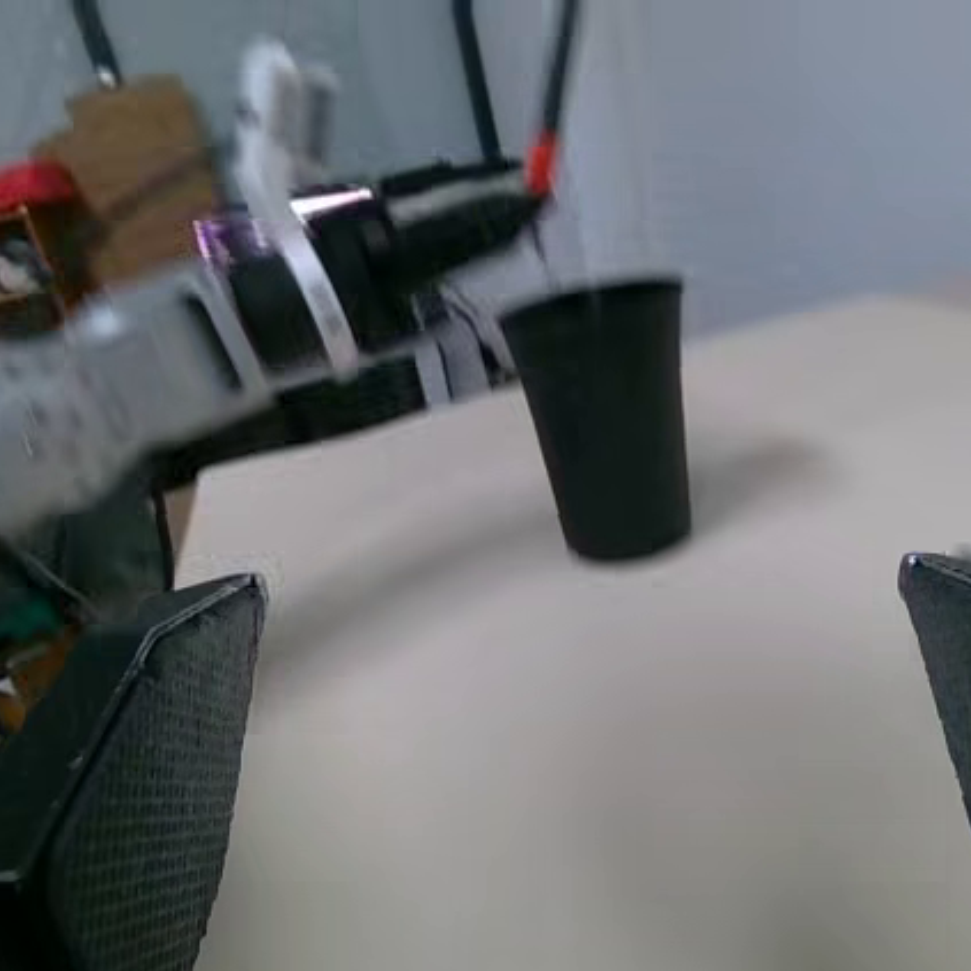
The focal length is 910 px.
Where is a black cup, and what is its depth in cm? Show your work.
Position in the image: (620, 506)
Endpoints: (541, 436), (683, 412)
Size in the image = sqrt((683 - 541)**2 + (436 - 412)**2) = 144 px
Physical size ~ 6.6 cm
Distance from the camera = focal length * physical size / size in the image = 910 * 6.6 / 144 = 41.7 cm
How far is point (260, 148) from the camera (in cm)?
35.7
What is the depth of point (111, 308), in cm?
33.8
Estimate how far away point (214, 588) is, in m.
0.092
